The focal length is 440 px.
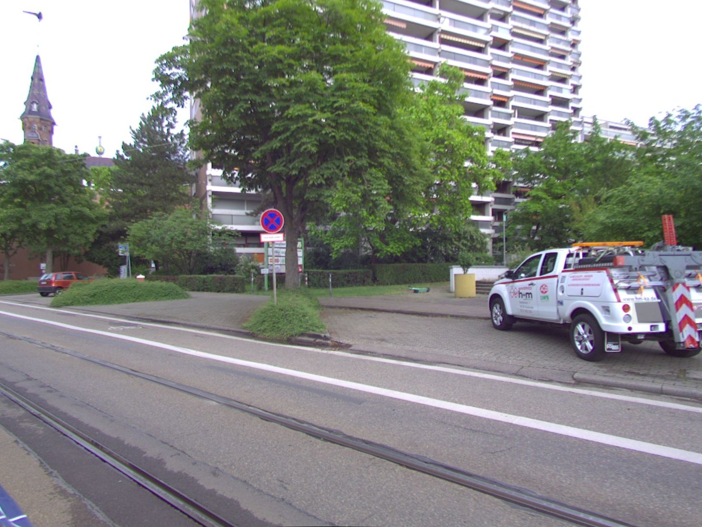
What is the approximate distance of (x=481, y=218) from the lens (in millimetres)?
38348

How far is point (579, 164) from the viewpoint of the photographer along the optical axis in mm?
37495

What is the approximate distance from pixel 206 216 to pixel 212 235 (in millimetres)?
1638

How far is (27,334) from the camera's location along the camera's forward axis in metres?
10.5

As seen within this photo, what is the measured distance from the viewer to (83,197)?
3328 cm

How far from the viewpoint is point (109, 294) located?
1963 cm

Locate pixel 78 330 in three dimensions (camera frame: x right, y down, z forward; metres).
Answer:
(-7.30, 1.74, 11.39)

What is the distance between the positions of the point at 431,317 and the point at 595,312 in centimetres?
600

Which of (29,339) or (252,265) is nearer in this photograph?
(29,339)

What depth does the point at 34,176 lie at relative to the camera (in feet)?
99.6

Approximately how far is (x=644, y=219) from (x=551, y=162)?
27.5 m

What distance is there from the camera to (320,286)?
82.4 feet

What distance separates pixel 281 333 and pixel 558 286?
5.78 meters

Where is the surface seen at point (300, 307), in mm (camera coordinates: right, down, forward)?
(-1272, 1059, 10836)

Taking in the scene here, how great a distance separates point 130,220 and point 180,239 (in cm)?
995

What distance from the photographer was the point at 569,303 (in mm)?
7714

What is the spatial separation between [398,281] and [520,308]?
1749 cm

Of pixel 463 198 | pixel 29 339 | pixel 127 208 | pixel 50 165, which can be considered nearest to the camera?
pixel 29 339

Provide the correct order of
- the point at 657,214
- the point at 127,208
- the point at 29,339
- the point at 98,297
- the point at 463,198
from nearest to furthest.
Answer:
the point at 29,339, the point at 657,214, the point at 98,297, the point at 463,198, the point at 127,208

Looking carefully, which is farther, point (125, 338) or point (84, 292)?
point (84, 292)

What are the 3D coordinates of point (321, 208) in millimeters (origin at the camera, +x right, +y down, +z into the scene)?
(-1050, -1866, 15316)

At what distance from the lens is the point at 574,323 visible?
307 inches
